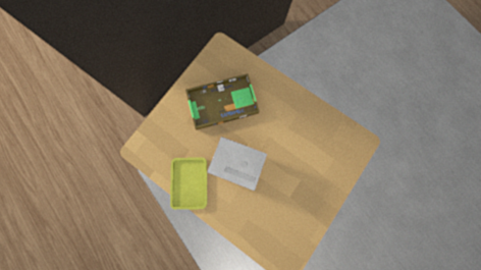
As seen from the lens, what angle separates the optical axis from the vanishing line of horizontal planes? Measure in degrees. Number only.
80
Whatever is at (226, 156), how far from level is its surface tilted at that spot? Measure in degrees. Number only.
0
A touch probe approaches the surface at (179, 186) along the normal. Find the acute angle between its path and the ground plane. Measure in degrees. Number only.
90
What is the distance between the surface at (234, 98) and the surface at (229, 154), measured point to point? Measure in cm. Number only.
16.2
